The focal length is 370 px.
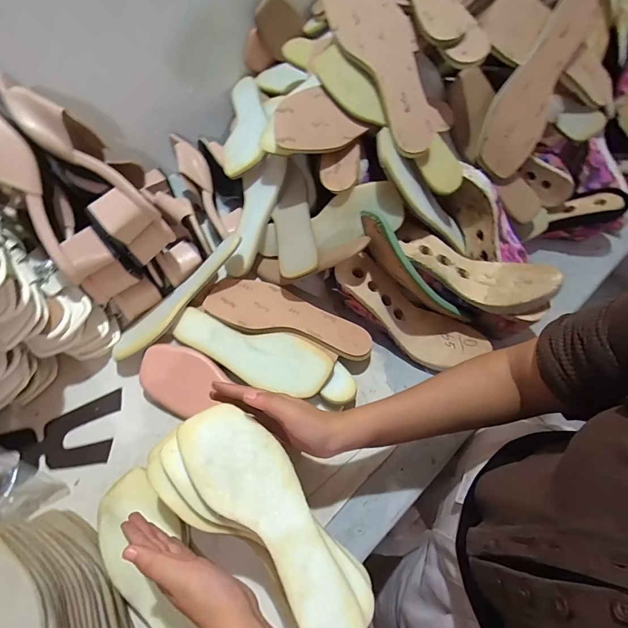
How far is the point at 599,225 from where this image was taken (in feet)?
1.928

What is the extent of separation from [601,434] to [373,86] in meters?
0.456

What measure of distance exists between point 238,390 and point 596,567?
12.25 inches

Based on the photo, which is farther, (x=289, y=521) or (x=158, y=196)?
(x=158, y=196)

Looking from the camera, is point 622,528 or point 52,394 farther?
point 52,394

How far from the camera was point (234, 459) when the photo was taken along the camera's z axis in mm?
366

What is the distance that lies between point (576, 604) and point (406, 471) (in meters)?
0.268

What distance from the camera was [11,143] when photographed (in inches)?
15.69

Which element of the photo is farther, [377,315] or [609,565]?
[377,315]

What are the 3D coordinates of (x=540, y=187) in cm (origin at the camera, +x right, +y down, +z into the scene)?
(35.7, -19.9, 58.7)

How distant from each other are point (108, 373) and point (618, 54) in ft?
3.155

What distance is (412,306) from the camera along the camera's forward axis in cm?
54.8

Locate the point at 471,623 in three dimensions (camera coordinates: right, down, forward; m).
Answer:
(0.164, 0.323, 0.388)

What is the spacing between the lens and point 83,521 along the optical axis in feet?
1.464

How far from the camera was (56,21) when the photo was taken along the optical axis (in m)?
0.594

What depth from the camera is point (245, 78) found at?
0.666 metres

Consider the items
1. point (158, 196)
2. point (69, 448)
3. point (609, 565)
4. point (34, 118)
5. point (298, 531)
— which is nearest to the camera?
point (609, 565)

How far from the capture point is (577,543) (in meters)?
0.226

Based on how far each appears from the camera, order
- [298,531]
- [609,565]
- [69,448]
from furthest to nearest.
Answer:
[69,448], [298,531], [609,565]

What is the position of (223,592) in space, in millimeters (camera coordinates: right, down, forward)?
(-73, 225, 300)

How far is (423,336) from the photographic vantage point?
0.545 meters

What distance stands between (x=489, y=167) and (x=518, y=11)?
196 mm

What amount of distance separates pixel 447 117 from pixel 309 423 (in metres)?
0.453
